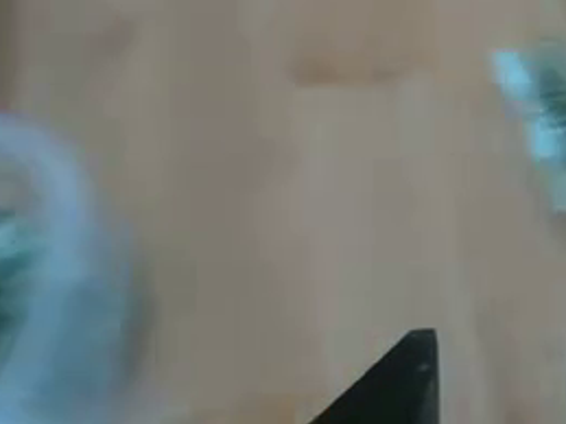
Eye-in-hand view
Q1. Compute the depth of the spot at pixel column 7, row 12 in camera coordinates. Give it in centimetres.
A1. 26.1 cm

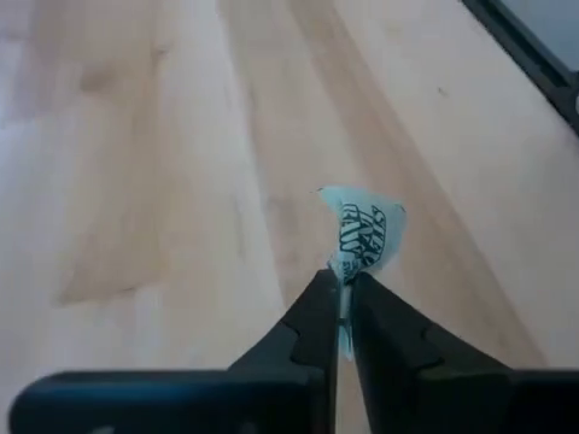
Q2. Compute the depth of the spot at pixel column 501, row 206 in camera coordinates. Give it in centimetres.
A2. 14.9 cm

